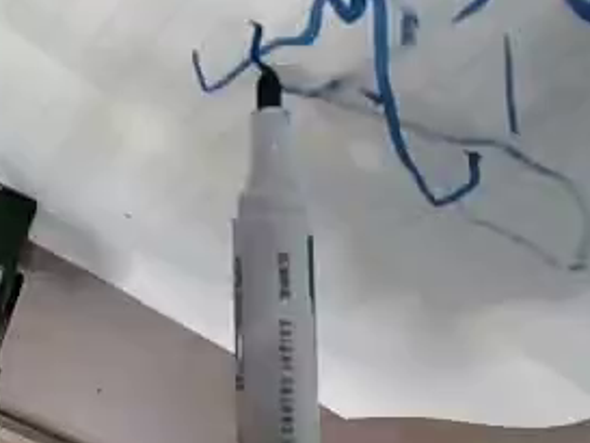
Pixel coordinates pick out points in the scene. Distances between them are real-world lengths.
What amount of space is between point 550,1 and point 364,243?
3.62 inches

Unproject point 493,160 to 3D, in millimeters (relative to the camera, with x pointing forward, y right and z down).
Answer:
(153, 37, -11)

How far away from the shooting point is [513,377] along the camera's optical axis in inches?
9.21

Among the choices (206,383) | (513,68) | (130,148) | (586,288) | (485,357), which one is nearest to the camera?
(513,68)

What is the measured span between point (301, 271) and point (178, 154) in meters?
0.07

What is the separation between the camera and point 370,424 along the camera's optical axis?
0.36 metres

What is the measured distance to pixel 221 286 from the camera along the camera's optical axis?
10.33 inches

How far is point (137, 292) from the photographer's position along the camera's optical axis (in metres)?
0.30

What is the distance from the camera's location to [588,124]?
0.14m

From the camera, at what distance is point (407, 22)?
132 millimetres

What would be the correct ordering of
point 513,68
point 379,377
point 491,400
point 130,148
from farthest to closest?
point 379,377 → point 491,400 → point 130,148 → point 513,68

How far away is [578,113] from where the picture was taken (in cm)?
13.4

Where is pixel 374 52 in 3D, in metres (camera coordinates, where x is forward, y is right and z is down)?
(0.141, 0.014, -0.028)

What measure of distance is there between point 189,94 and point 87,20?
0.02m

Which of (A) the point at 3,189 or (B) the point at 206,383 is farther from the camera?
(B) the point at 206,383

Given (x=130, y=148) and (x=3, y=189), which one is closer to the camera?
(x=130, y=148)

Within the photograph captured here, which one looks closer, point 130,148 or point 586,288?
point 586,288

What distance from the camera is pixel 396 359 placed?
26.0 cm

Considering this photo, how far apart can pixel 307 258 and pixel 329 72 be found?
34mm

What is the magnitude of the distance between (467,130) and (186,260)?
0.413 feet

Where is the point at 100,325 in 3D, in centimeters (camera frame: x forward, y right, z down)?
(38.1, -8.7, 4.7)

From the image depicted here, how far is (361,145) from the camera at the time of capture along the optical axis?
16.5 centimetres
